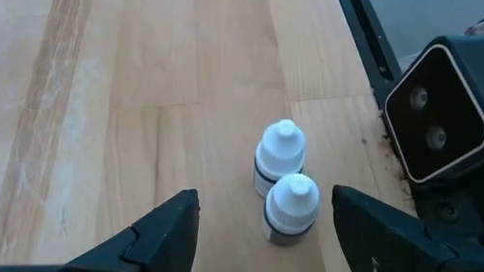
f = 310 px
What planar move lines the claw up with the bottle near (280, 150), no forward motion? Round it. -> right: 0 centimetres, up: 2 centimetres
